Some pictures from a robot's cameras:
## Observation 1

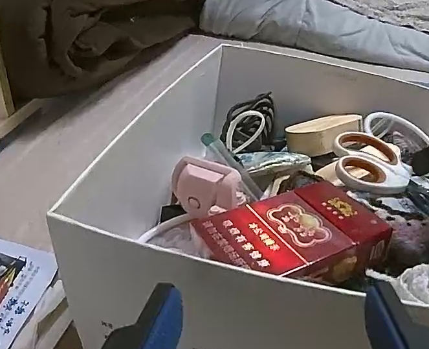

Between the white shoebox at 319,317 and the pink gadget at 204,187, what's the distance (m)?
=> About 0.129 m
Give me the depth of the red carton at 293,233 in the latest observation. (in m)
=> About 0.185 m
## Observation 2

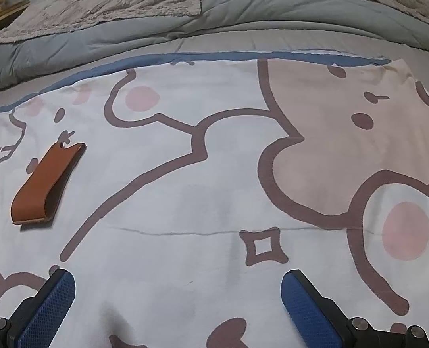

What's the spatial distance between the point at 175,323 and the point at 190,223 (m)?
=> About 0.065 m
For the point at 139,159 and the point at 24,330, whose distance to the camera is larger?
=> The point at 139,159
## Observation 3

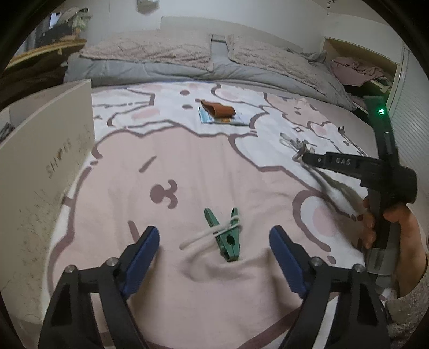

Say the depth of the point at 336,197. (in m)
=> About 0.192 m
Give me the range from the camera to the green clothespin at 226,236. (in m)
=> About 0.133 m
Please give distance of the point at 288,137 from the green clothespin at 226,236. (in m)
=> About 0.258 m
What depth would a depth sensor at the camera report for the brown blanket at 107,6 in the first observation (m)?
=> About 0.502 m
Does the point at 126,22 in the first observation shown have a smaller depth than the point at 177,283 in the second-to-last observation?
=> No
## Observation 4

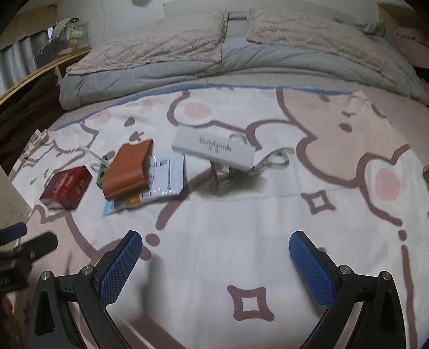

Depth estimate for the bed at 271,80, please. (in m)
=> About 0.429 m
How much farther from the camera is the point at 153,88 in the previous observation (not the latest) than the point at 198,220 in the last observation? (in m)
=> 0.247 m
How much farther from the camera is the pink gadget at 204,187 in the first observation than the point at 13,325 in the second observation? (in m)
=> 0.203 m
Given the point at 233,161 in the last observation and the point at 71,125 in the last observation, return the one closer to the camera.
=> The point at 233,161 in the last observation
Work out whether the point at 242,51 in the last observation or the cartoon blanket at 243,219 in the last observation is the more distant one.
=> The point at 242,51 in the last observation
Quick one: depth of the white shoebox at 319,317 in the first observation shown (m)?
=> About 0.138 m
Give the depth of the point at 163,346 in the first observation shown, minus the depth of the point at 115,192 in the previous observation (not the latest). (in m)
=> -0.052 m
